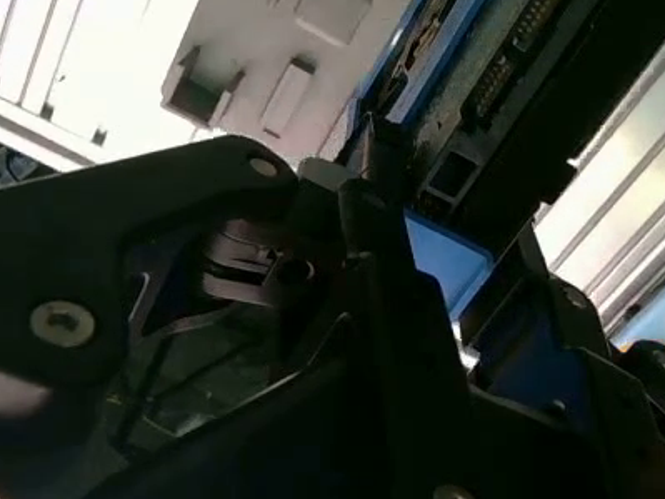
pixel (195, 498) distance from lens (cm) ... 6.3
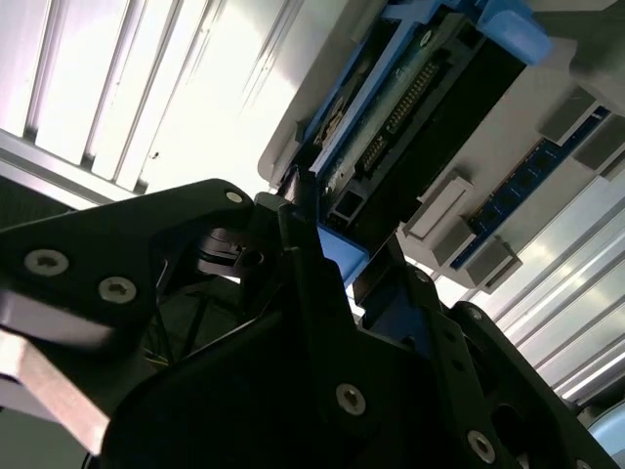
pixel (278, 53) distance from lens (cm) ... 24.1
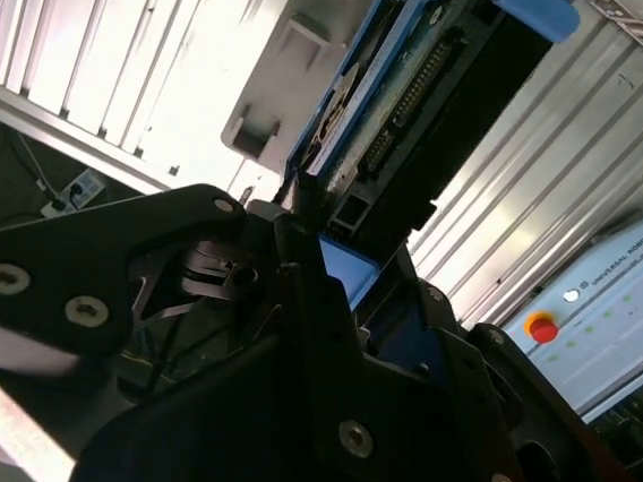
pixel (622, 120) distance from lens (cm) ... 46.0
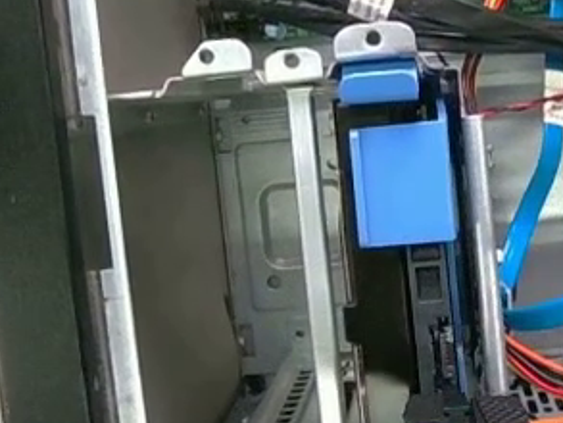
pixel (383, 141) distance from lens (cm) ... 16.3
